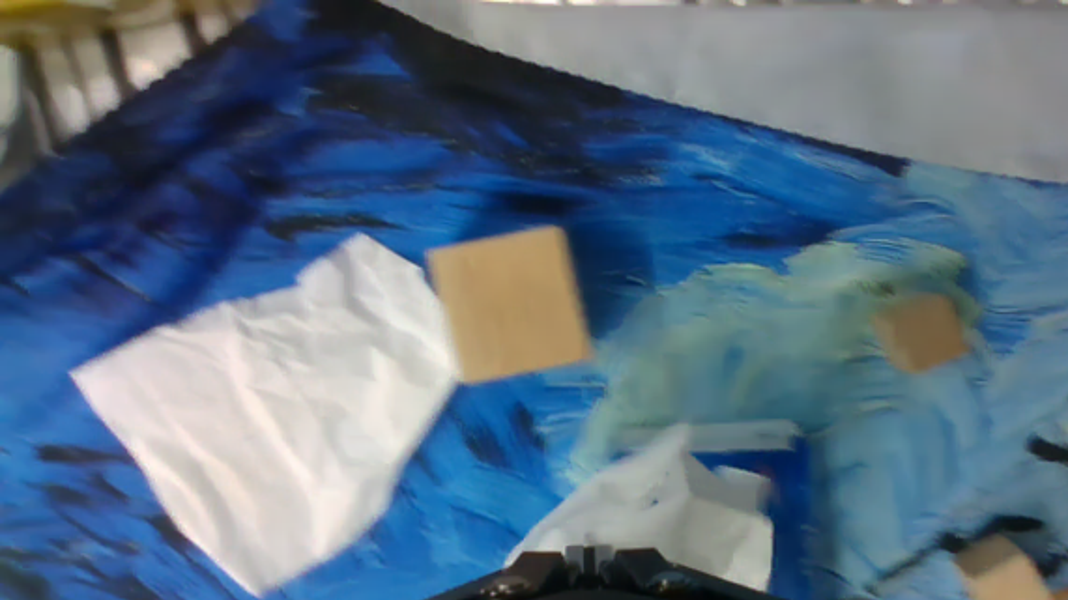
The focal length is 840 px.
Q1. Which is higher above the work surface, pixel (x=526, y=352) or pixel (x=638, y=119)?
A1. It's pixel (x=526, y=352).

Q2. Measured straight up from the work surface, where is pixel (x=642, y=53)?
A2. Its height is 0.021 m.

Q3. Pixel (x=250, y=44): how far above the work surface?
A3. It's 0.049 m up.

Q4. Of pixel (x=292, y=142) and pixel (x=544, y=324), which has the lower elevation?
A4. Pixel (x=292, y=142) is lower.

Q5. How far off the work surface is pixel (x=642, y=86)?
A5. Its height is 0.018 m.

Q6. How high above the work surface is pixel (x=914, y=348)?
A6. Its height is 0.024 m.

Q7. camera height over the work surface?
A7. It's 0.422 m up.

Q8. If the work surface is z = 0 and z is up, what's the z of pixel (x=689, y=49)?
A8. It's 0.017 m up.

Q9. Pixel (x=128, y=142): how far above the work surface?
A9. It's 0.060 m up.

